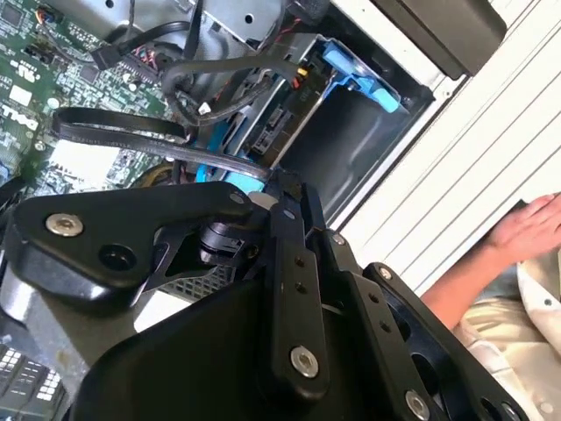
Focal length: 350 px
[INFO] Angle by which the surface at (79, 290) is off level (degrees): 17 degrees
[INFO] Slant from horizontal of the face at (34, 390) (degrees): 87 degrees
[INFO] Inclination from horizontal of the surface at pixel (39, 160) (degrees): 2 degrees
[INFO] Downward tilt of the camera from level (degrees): 59 degrees
